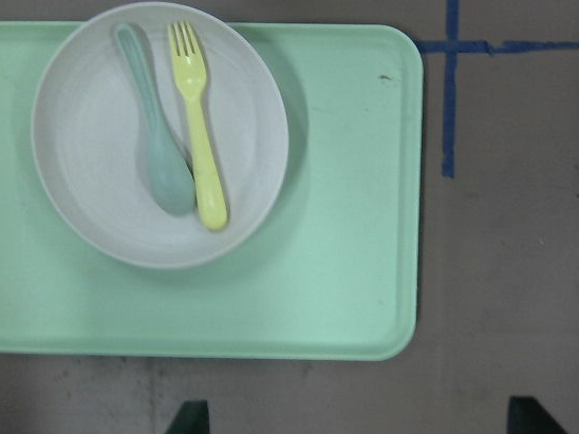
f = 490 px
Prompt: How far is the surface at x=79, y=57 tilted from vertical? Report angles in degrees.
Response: 33

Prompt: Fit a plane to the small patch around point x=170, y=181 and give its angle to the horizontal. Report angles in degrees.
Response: 4

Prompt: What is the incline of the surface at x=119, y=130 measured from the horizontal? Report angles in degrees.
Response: 1

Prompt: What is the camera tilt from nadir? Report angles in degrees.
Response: 5

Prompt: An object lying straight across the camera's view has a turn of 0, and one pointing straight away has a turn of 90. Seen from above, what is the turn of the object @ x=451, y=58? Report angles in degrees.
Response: 90

